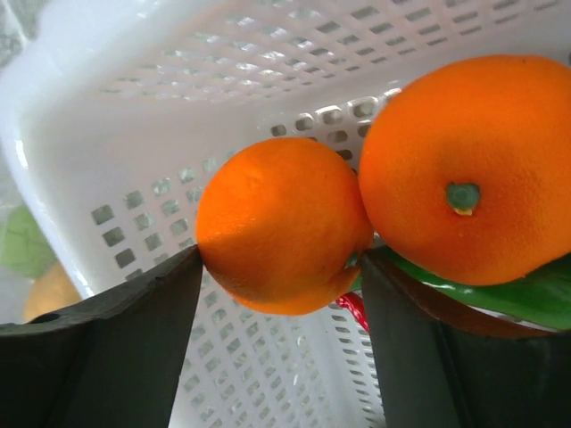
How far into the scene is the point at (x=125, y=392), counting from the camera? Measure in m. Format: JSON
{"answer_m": 0.079}

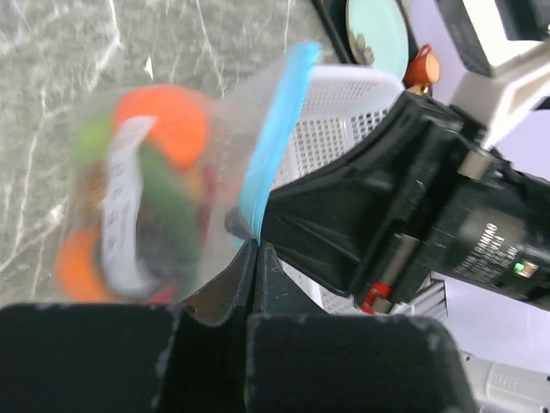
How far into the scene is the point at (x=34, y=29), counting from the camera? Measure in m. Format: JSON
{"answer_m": 0.317}

